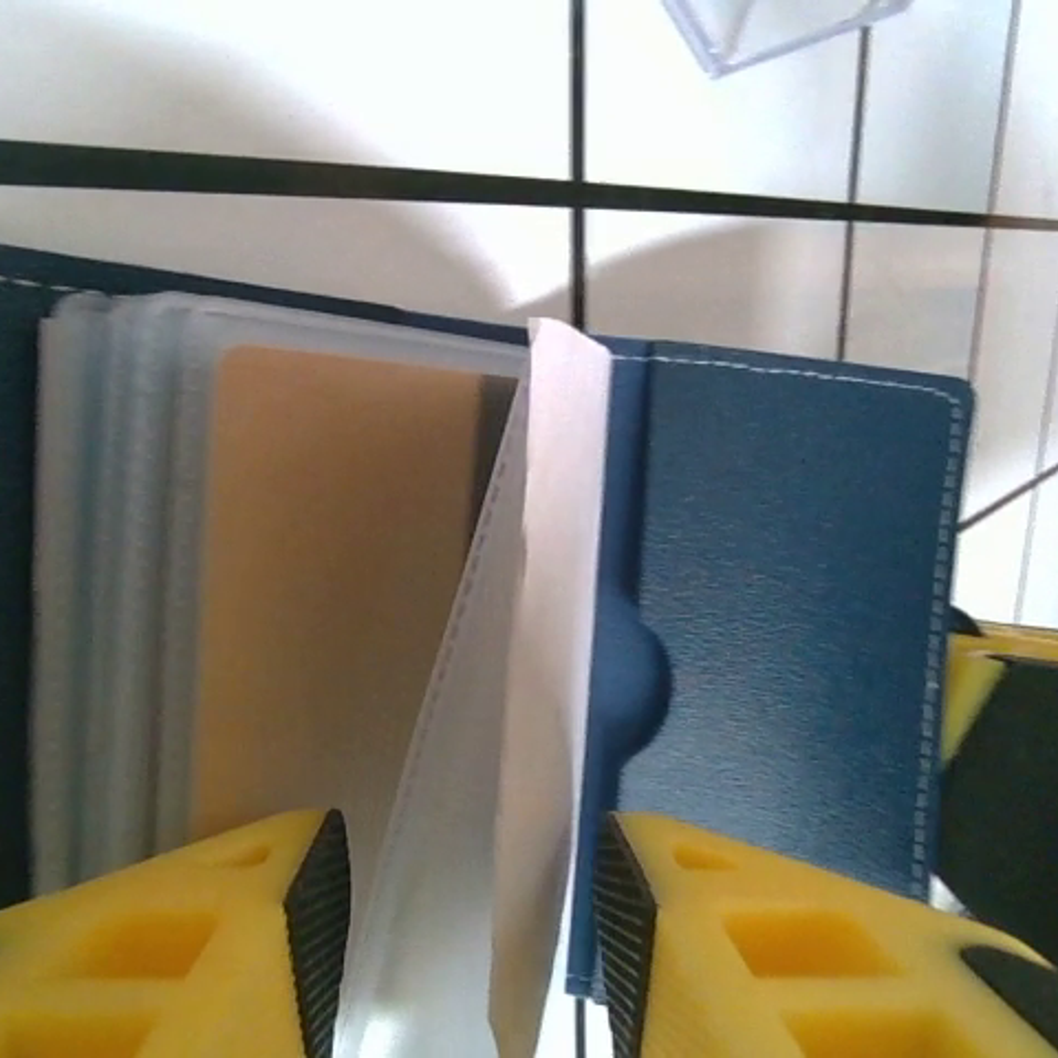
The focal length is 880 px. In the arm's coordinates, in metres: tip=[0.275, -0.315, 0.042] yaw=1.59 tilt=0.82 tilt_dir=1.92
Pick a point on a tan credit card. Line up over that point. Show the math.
Tan credit card: pixel (338, 594)
Going straight down, the gripper lands at: (349, 782)
Error right in the image ≈ 0.000 m
Error up in the image ≈ 0.024 m
Image right, in the arm's axes = (cos(yaw), sin(yaw)) = (cos(1.59), sin(1.59)) = (-0.019, 1.000)
Image up, in the arm's axes = (-sin(yaw), cos(yaw)) = (-1.000, -0.019)
Move = error right × image right + error up × image up = 0.000 × (-0.019, 1.000) + 0.024 × (-1.000, -0.019) = (-0.024, 0.000) m
New position = tip + move = (0.275, -0.315) + (-0.024, 0.000) = (0.251, -0.315) m
Distance to move = √((-0.024)² + 0.000²) = 0.024 m
Lined up already (within 0.02 m)? 0.024 ≥ 0.02, so no
